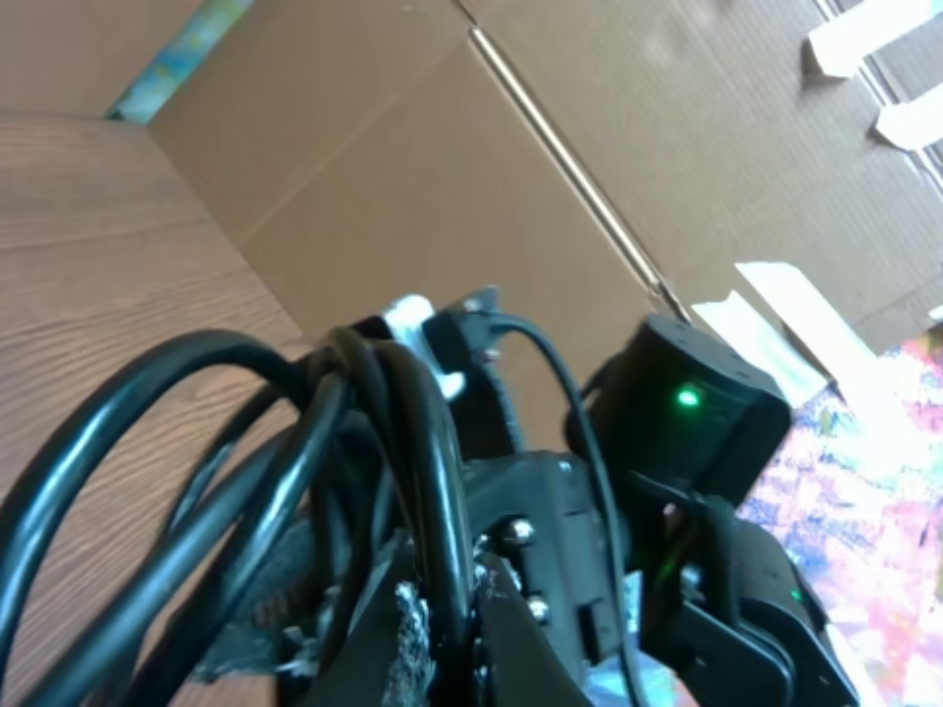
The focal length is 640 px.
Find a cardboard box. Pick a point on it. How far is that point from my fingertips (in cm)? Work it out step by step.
Where the fingertips would meet: at (455, 580), depth ≈ 9.5 cm
Cardboard box: at (574, 150), depth ≈ 76.6 cm
Ahead = object depth − fingertip depth = 76.6 − 9.5 = 67.1 cm
Right of the fingertips ≈ 13.7 cm
Down from the fingertips ≈ -27.9 cm
Total distance = √(ahead² + right² + down²) = √(67.1² + 13.7² + (-27.9)²) = 73.9 cm
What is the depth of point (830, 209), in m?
0.716
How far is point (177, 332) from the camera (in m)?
0.722
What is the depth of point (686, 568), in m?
0.264
